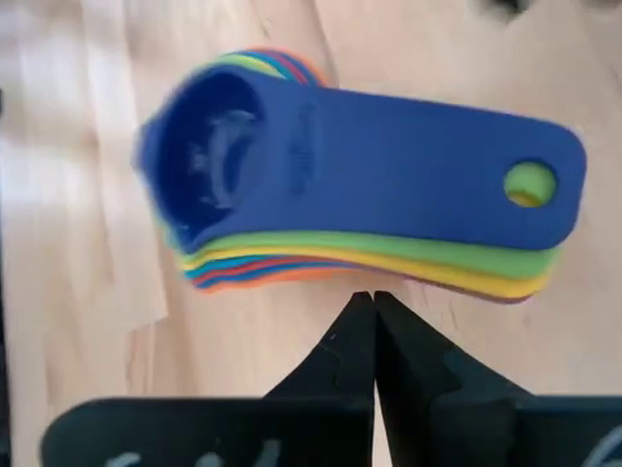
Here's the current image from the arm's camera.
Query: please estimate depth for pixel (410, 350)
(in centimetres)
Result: 7.2cm.
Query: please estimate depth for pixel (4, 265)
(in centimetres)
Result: 36.4cm.
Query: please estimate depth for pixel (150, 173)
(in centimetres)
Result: 14.6cm.
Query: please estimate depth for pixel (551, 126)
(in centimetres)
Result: 9.1cm.
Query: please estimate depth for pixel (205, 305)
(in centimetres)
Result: 22.9cm.
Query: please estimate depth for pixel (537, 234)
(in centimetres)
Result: 9.0cm.
